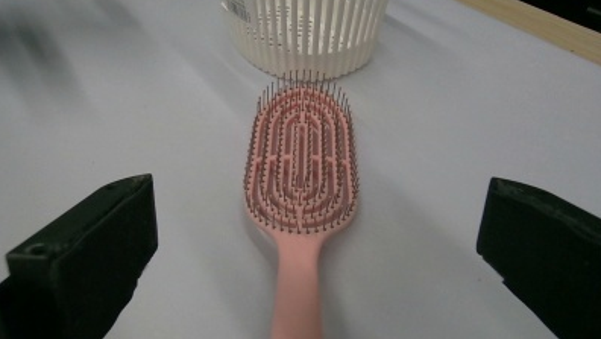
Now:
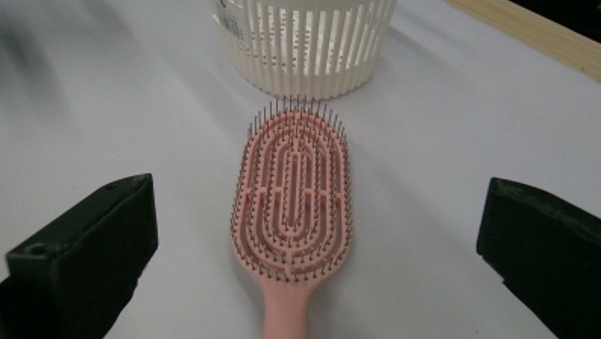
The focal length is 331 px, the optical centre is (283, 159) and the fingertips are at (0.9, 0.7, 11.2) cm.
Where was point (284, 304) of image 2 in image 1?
[297, 254]
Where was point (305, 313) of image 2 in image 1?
[317, 264]
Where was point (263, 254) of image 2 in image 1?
[275, 212]
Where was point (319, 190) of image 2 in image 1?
[326, 158]
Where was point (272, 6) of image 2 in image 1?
out of view
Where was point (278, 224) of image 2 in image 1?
[288, 186]
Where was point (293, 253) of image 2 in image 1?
[303, 210]
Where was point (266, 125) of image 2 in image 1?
[273, 101]
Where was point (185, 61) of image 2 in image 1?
[194, 49]
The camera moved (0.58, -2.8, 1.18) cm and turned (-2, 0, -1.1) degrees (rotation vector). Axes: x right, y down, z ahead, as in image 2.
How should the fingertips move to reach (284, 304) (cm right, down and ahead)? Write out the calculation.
Match in image 1: (297, 254)
Lens distortion: small
With the camera's turn undone = (297, 254) rotated by (2, 0, 1.1) degrees = (295, 242)
Shift in y = 242 − 304 = -62 px
Pixels from centre = 242 − 159 = 83 px
Depth = (focal length × move down − pixels from centre × move ahead) ÷ shift = (331 × (-2.8) − 83 × 1.18) ÷ (-62) = (-926.8 − 97.94) ÷ (-62) = -1024.74 ÷ (-62) = 16.5 cm
Right of the camera = (x − centre x) × depth ÷ focal length = (284 − 283) × 16.5 ÷ 331 = 0.0 cm
Down from the camera = (y − centre y) × depth ÷ focal length = (304 − 159) × 16.5 ÷ 331 = 7.2 cm
Offset = (right, down, depth) − fingertips = (0.0, 7.2, 16.5) − (0.9, 0.7, 11.2) = (-0.9, 6.5, 5.3) cm
Between the fingers? no
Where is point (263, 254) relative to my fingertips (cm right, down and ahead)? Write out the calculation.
Match in image 1: (275, 212)
Lens distortion: small
With the camera's turn undone = (275, 212) rotated by (2, 0, 1.1) degrees = (274, 200)
Shift in y = 200 − 254 = -54 px
Pixels from centre = 200 − 159 = 41 px
Depth = (focal length × move down − pixels from centre × move ahead) ÷ shift = (331 × (-2.8) − 41 × 1.18) ÷ (-54) = (-926.8 − 48.38) ÷ (-54) = -975.18 ÷ (-54) = 18.1 cm
Right of the camera = (x − centre x) × depth ÷ focal length = (263 − 283) × 18.1 ÷ 331 = -1.1 cm
Down from the camera = (y − centre y) × depth ÷ focal length = (254 − 159) × 18.1 ÷ 331 = 5.2 cm
Offset = (right, down, depth) − fingertips = (-1.1, 5.2, 18.1) − (0.9, 0.7, 11.2) = (-2.0, 4.5, 6.9) cm
Between the fingers? no
